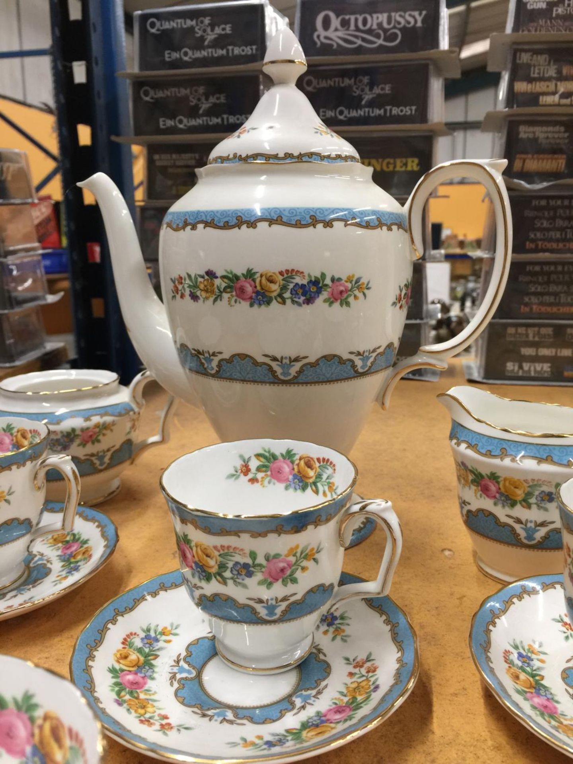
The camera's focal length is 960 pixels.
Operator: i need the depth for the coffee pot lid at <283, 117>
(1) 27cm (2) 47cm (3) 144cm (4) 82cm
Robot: 2
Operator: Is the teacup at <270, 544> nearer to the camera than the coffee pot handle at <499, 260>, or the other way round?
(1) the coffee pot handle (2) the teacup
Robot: 2
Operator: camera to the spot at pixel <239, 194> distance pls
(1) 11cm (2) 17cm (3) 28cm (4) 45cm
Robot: 4
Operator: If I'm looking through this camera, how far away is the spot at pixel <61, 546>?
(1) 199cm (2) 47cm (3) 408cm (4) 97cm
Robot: 2
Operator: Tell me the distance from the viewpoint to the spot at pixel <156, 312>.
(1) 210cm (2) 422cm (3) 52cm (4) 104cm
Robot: 3
